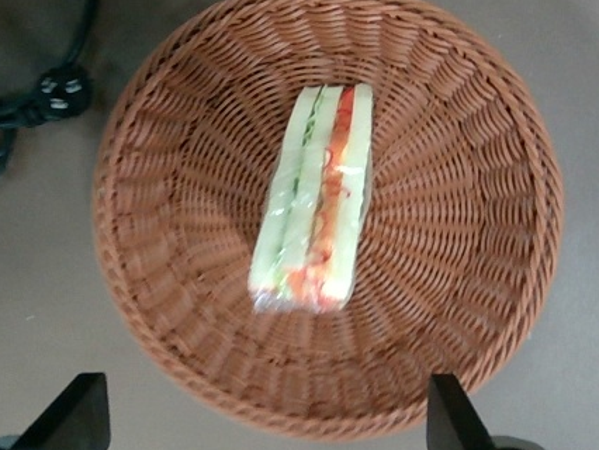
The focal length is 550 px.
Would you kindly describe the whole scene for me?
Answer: A round, woven brown basket sits on a plain grey surface with a wrapped sandwich lying inside it. Two dark gripper fingers show at the bottom corners of the view. A black cable with a connector-like part is at the upper left.
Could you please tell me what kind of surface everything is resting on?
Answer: Everything is resting on a plain, smooth grey surface.
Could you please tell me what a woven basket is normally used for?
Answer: Holding or carrying items.
What distance is there between the basket at (450, 128) and the spot at (198, 58)? I need it in millimeters. No need to be exact. Write numbers in words.
Answer: one hundred seventy millimetres
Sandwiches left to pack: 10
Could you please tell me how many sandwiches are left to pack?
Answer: 10 sandwiches.
How far off is the sandwich at (315, 196) from the spot at (470, 176)? I need it in millimeters. No need to be exact. Write numbers in words.
Answer: one hundred twenty-eight millimetres
So which is further, the spot at (470, 176) or the sandwich at (315, 196)?
Answer: the spot at (470, 176)
